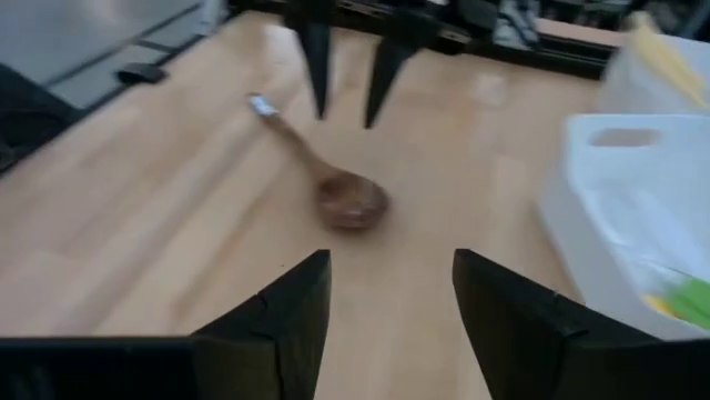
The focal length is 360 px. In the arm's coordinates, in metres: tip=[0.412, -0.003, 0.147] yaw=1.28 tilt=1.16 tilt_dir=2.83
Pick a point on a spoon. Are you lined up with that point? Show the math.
Spoon: pixel (351, 198)
Where the gripper would land if it went straight down: below the picture
Gap right in the picture: about -0.010 m
Gap up in the picture: about 0.152 m
Picture right, in the arm's axes = (cos(yaw), sin(yaw)) = (cos(1.28), sin(1.28)) = (0.287, 0.958)
Picture up, in the arm's axes = (-sin(yaw), cos(yaw)) = (-0.958, 0.287)
Move = gap right * picture right + gap up * picture up = -0.010 * (0.287, 0.958) + 0.152 * (-0.958, 0.287) = (-0.148, 0.034) m
Goal = tip + move = (0.412, -0.003) + (-0.148, 0.034) = (0.264, 0.031) m
Length of the move = sqrt((-0.148)^2 + 0.034^2) = 0.152 m
Lined up (within 0.02 m)? 0.152 >= 0.02, so no
